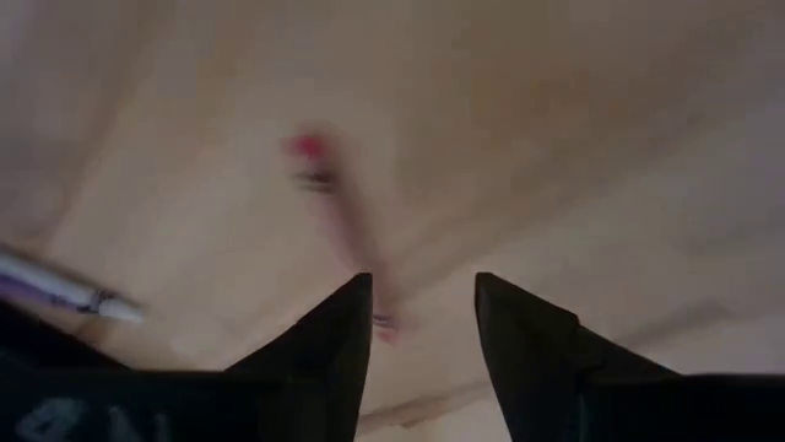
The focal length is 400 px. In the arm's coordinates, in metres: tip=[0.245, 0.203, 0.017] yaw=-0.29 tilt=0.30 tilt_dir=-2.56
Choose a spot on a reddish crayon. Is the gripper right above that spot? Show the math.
Reddish crayon: at (337, 214)
Going straight down, the gripper lands at: (440, 248)
Gap right in the image ~ -0.033 m
Gap up in the image ~ 0.010 m
Image right, in the arm's axes = (cos(yaw), sin(yaw)) = (cos(-0.29), sin(-0.29)) = (0.958, -0.286)
Image up, in the arm's axes = (-sin(yaw), cos(yaw)) = (0.286, 0.958)
Move = gap right * image right + gap up * image up = -0.033 * (0.958, -0.286) + 0.010 * (0.286, 0.958) = (-0.029, 0.019) m
New position = tip + move = (0.245, 0.203) + (-0.029, 0.019) = (0.216, 0.222) m
Length of the move = sqrt((-0.029)**2 + 0.019**2) = 0.035 m
Lined up (within 0.02 m)? 0.035 >= 0.02, so no
